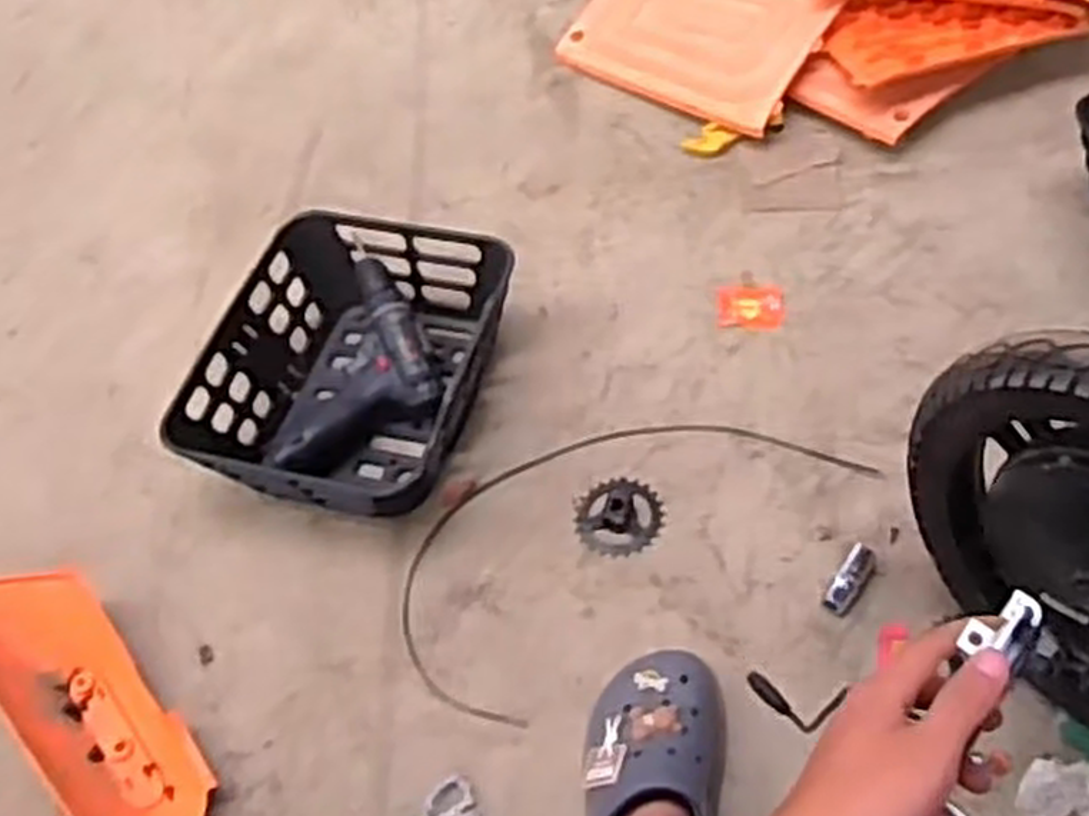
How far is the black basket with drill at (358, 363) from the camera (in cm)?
115.8
